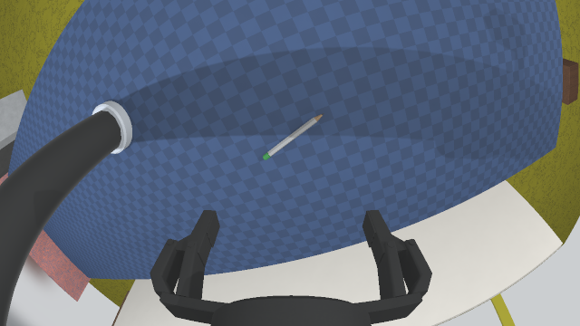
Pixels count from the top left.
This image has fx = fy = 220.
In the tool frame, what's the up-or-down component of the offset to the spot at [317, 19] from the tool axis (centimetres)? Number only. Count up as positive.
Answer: +14.6
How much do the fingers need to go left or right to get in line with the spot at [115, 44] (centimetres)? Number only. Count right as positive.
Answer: -26.4
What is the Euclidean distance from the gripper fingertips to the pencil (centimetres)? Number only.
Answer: 16.0
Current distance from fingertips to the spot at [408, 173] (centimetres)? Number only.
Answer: 25.7
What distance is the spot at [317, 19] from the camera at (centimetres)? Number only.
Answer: 22.7
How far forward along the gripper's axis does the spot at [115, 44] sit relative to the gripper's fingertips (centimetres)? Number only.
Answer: 17.6
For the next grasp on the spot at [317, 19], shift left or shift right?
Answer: right
